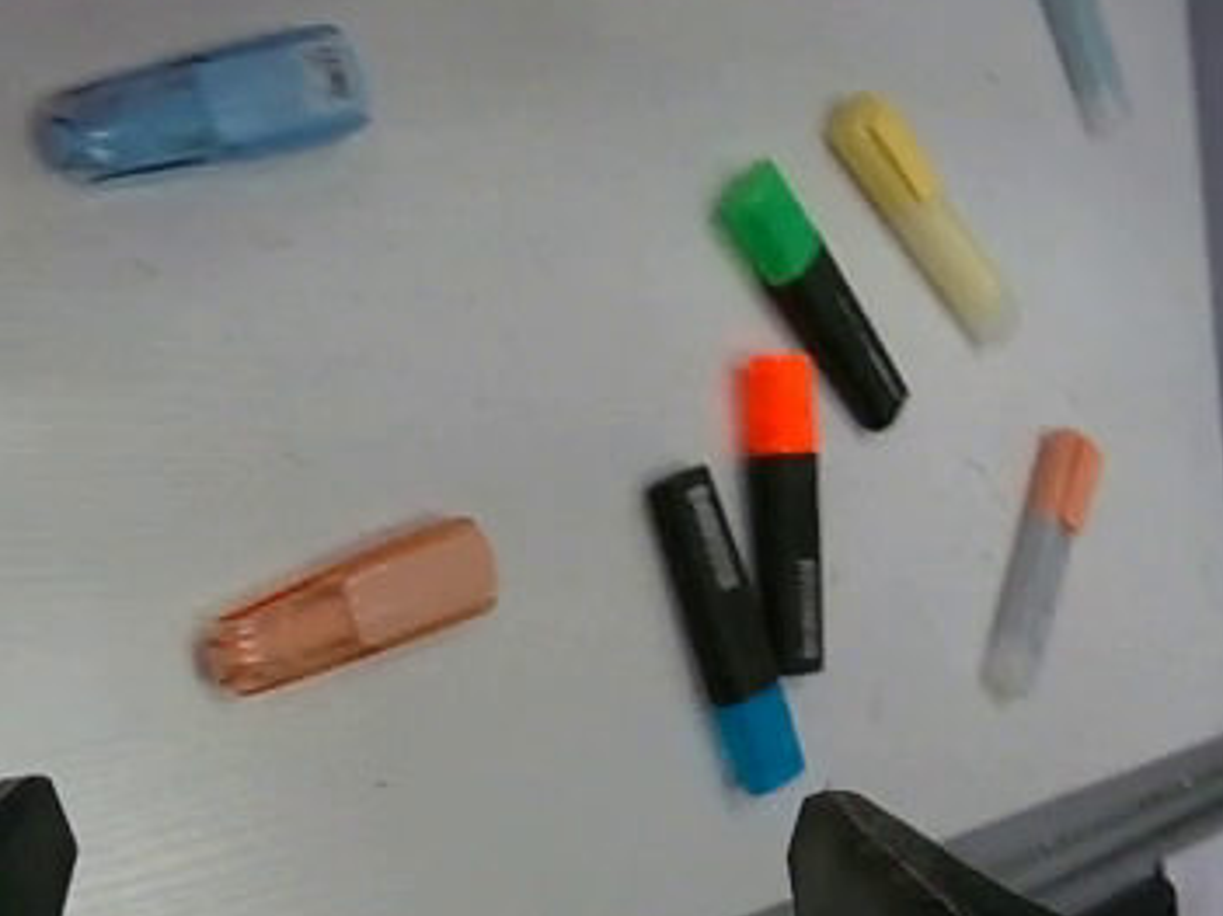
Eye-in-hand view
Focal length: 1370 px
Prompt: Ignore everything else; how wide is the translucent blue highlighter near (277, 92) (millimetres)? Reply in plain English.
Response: The translucent blue highlighter near (277, 92) has a width of 25 mm.

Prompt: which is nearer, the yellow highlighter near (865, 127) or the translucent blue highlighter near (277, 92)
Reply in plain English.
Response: For the yellow highlighter near (865, 127) versus the translucent blue highlighter near (277, 92), closer to the camera is the translucent blue highlighter.

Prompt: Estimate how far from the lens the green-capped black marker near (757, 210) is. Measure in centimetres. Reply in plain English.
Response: The green-capped black marker near (757, 210) sits 43.8 cm from the camera.

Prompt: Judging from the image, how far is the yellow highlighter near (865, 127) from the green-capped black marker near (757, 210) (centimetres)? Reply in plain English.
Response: The Euclidean distance from the yellow highlighter near (865, 127) to the green-capped black marker near (757, 210) measures 7.3 cm.

